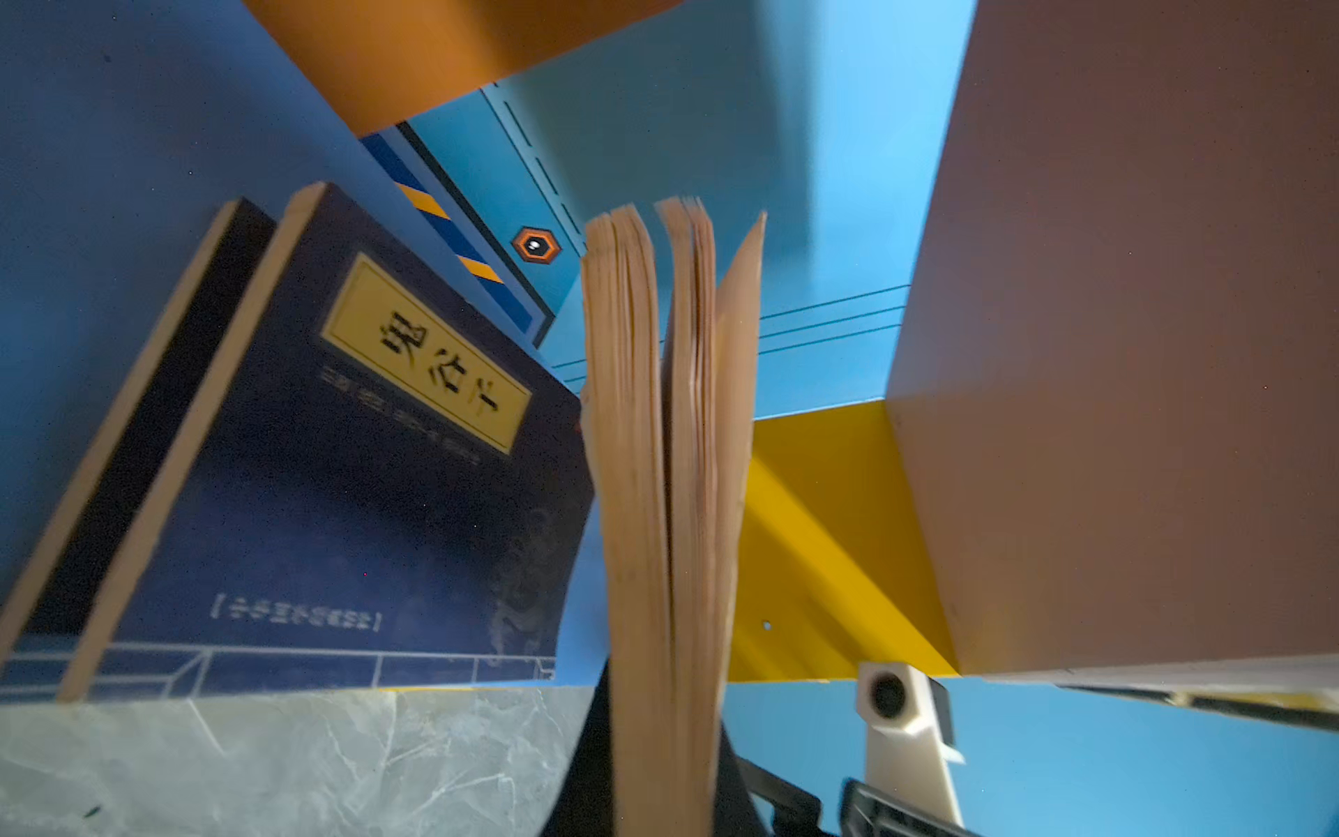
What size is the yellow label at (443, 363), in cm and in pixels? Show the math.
Physical size ≈ 8.8 cm
Edges: (340, 293), (522, 418)
Size in the image = √((522 − 340)² + (418 − 293)²) = 221 px
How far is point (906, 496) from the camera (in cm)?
36.7
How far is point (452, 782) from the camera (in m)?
0.39
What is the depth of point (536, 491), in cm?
23.1
